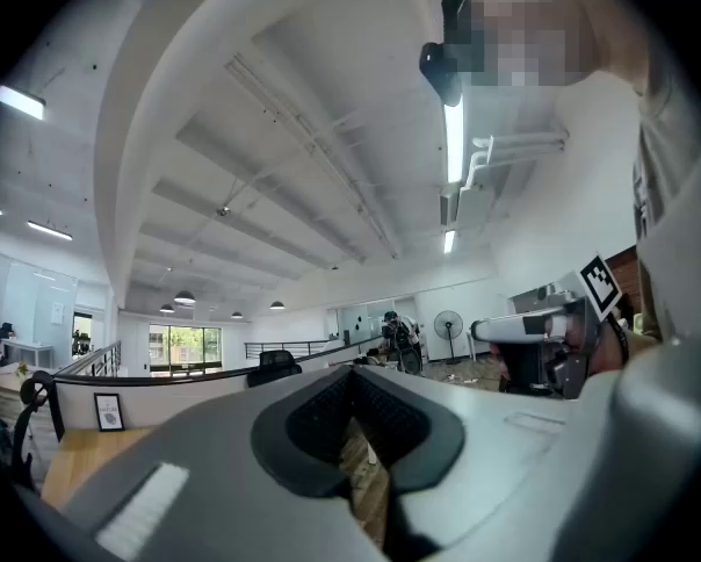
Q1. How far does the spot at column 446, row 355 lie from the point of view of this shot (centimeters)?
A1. 444.3cm

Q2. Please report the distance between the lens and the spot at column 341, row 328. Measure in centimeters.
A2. 608.9cm

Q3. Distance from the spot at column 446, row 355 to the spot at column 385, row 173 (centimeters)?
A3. 487.3cm

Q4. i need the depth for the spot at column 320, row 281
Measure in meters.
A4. 6.365m

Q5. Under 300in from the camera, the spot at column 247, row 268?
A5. yes

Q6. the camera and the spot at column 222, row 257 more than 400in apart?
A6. no

